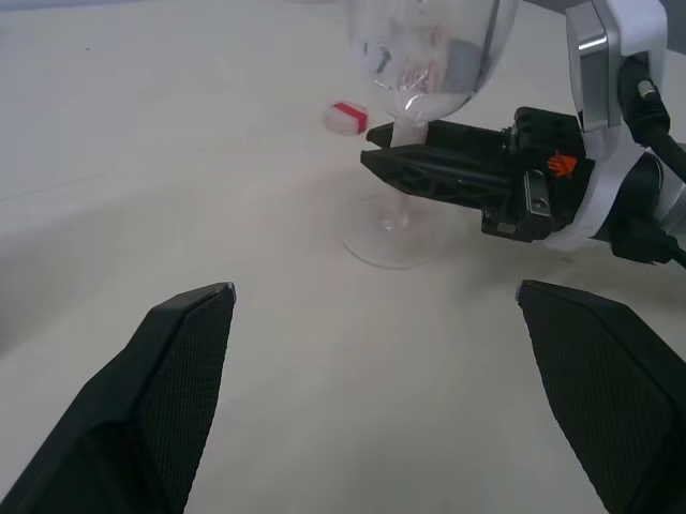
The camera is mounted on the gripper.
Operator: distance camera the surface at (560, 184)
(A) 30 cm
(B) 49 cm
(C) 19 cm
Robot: (C) 19 cm
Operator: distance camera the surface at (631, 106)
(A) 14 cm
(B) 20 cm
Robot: (A) 14 cm
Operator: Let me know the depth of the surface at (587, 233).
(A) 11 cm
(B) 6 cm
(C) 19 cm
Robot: (C) 19 cm
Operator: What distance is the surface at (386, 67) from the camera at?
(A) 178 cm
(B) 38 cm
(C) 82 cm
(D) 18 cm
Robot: (D) 18 cm
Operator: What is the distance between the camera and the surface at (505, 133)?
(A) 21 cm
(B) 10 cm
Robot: (A) 21 cm
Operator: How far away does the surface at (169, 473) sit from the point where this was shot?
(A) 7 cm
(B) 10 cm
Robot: (A) 7 cm
